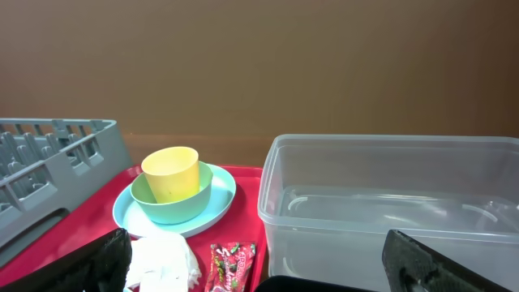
Input: Measure the sideways offset of the bowl @ x=182, y=202 from the jaws. Use a full sentence.
Output: To be in line with the bowl @ x=182, y=202, the fingertips should slide 9.6 cm to the left.
Input: Along the tool's pointing axis, how far past the tip is the bowl @ x=182, y=202? Use a full sentence.
Output: The forward offset of the bowl @ x=182, y=202 from the gripper's fingertips along the gripper's axis is 20.3 cm.
